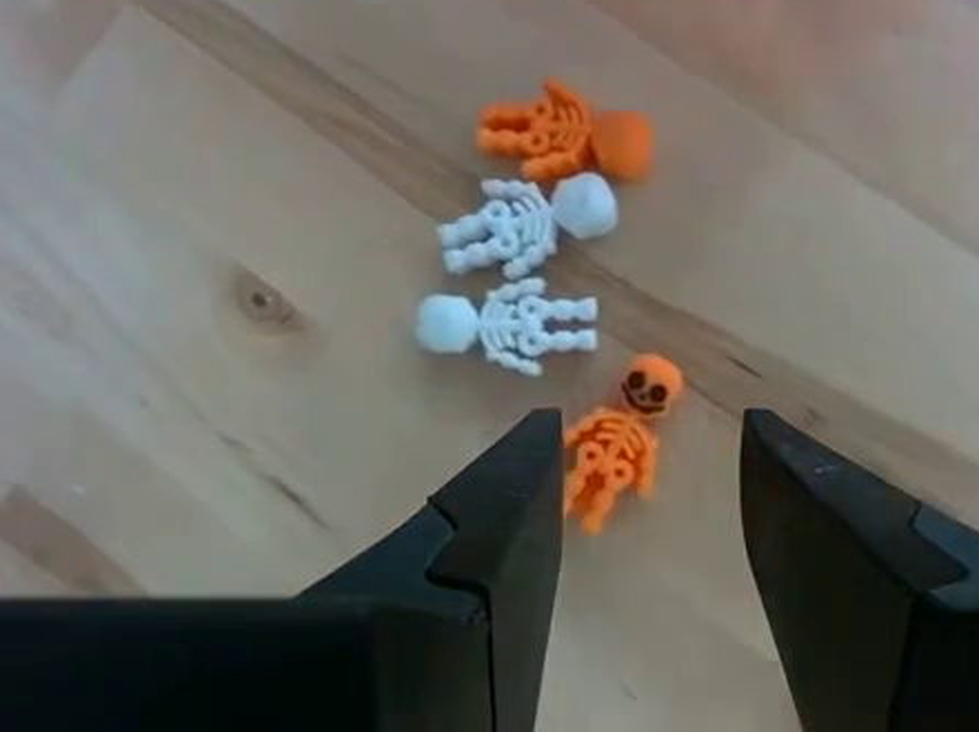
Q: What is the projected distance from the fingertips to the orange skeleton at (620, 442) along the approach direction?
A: 0.9 in
